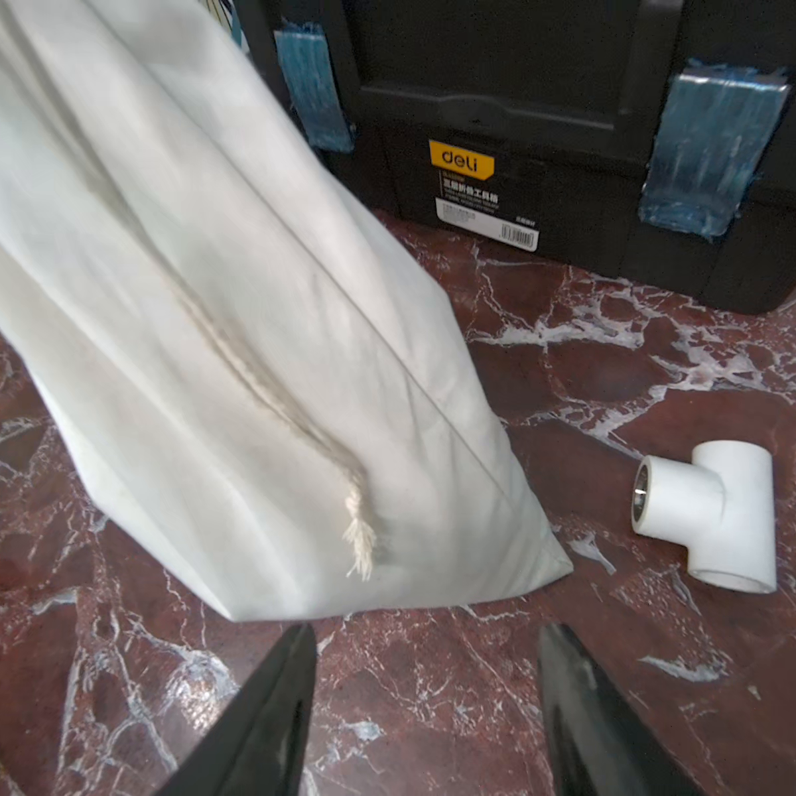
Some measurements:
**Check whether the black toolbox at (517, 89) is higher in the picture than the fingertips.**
yes

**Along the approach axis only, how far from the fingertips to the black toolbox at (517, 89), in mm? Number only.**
233

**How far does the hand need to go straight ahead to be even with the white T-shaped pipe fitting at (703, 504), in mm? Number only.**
106

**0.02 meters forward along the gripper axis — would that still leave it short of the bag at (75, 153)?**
yes

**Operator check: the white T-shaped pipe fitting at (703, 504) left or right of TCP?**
right

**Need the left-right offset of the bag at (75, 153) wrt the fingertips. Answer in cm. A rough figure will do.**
left 7

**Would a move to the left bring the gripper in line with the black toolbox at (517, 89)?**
no

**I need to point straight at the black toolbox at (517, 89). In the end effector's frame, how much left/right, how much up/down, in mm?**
right 49 and up 117

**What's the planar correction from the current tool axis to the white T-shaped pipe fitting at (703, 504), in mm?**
right 131 and down 52

